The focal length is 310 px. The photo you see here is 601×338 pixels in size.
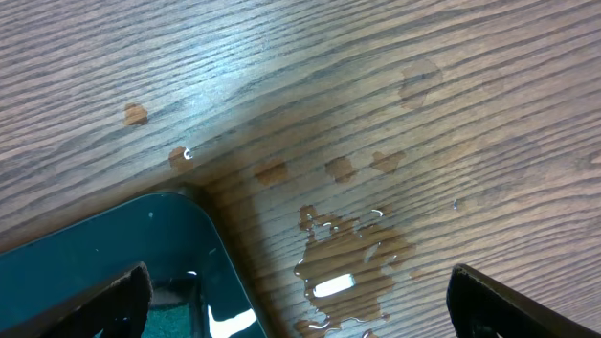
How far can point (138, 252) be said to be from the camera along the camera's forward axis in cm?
18.7

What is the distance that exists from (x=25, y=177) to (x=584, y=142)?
1.142 feet

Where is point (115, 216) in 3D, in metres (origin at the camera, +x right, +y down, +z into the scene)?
(-0.109, 0.028, 0.181)

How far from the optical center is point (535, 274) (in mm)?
227

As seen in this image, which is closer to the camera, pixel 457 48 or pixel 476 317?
pixel 476 317

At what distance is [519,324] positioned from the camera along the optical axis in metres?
0.066

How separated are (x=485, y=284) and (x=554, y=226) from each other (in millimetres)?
195

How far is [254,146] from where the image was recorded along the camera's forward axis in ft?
0.602

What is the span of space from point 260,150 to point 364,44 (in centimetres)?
8.6

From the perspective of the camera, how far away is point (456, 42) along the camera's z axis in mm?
183

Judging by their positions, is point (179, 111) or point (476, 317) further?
point (179, 111)

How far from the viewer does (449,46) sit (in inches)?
7.22

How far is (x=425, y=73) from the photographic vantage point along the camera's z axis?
18.5 centimetres

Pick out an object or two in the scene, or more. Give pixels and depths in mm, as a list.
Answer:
- small puddle (344,268): 208 mm

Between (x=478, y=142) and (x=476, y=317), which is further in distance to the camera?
(x=478, y=142)

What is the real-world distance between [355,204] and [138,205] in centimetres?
13.1

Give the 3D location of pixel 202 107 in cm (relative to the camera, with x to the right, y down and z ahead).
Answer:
(-5.6, -3.5, 17.5)

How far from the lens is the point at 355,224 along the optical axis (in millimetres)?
202
